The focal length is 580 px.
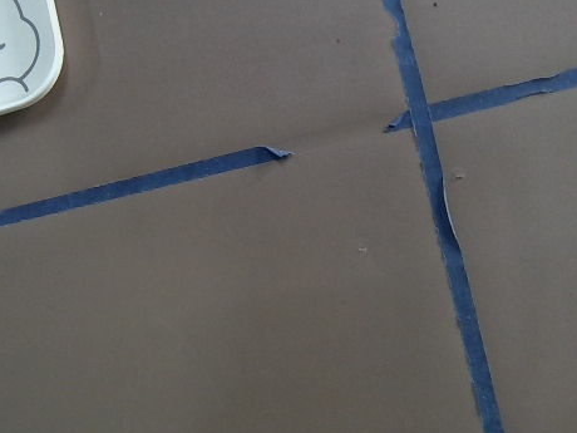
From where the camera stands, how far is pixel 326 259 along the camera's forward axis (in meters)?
0.323

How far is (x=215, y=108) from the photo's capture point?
0.333 m

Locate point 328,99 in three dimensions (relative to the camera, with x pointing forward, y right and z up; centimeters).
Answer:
(32.4, 2.2, 6.5)

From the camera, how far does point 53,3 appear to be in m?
0.343

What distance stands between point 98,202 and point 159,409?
12.6 cm

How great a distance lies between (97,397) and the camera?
1.117ft

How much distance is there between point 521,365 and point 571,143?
117 mm

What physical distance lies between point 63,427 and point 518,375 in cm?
25.8

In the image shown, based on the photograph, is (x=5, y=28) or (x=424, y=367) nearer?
(x=424, y=367)

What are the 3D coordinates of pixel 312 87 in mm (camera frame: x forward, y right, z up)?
(325, 14, 73)

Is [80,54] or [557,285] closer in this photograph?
[557,285]

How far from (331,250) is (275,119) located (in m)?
0.080

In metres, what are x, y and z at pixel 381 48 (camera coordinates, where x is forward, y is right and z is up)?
(0.320, 0.051, 0.093)

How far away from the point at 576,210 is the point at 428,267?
80 mm

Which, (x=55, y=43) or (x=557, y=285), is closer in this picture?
(x=557, y=285)

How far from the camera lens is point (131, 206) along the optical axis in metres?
0.339

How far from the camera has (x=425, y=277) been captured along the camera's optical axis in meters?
0.315

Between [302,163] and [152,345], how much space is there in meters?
0.137

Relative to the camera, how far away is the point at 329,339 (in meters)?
0.322

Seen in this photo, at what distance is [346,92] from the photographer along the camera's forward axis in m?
0.322

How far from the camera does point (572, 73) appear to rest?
0.306 meters
